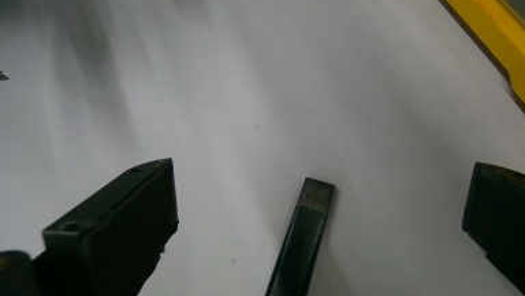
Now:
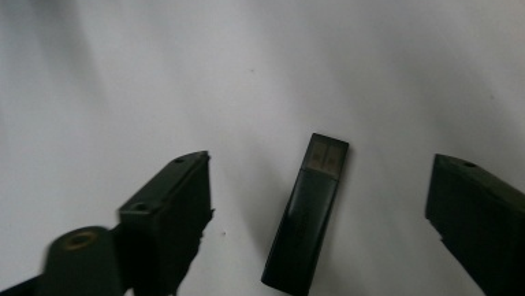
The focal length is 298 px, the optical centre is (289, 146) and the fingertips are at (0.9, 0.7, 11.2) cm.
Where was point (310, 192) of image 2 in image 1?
[303, 225]
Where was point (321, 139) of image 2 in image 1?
[313, 182]
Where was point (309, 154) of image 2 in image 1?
[303, 194]
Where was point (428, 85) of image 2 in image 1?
[398, 138]
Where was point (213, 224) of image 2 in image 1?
[223, 251]
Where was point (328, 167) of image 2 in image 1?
[318, 205]
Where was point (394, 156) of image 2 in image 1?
[372, 196]
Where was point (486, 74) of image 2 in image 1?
[442, 129]
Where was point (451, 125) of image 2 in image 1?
[419, 170]
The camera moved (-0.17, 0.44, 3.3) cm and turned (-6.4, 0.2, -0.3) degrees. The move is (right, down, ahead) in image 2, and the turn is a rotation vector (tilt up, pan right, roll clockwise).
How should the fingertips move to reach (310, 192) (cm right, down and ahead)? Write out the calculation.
Same point in image 1: (303, 225)
Lens distortion: small
With the camera's turn undone = (303, 225) rotated by (6.4, -0.2, 0.3) degrees = (301, 190)
Disparity in x = 301 - 310 = -9 px, too small to triangulate
Estimated depth ≈ 11.6 cm
Right of the camera = (x - centre x) * depth / focal length = (310 - 289) * 11.6 / 298 = 0.8 cm
Down from the camera = (y - centre y) * depth / focal length = (192 - 146) * 11.6 / 298 = 1.8 cm
Offset = (right, down, depth) - fingertips = (0.8, 1.8, 11.6) - (0.9, 0.7, 11.2) = (-0.1, 1.1, 0.4) cm
Would the fingertips close on that exact spot? maybe
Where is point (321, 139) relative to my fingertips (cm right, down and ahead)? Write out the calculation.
Same point in image 1: (313, 182)
Lens distortion: small
With the camera's turn undone = (313, 182) rotated by (6.4, -0.2, 0.3) degrees = (312, 149)
Disparity in y = 149 - 139 = 10 px
Pixels from centre = 149 - 146 = 3 px
Depth = (focal length * move down - pixels from centre * move ahead) / disparity = (298 * 0.44 - 3 * 3.3) / 10 = (131.12 - 9.9) / 10 = 121.22 / 10 = 12.1 cm
Right of the camera = (x - centre x) * depth / focal length = (321 - 289) * 12.1 / 298 = 1.3 cm
Down from the camera = (y - centre y) * depth / focal length = (139 - 146) * 12.1 / 298 = -0.3 cm
Offset = (right, down, depth) - fingertips = (1.3, -0.3, 12.1) - (0.9, 0.7, 11.2) = (0.4, -1.0, 0.9) cm
Would the fingertips close on that exact spot? maybe
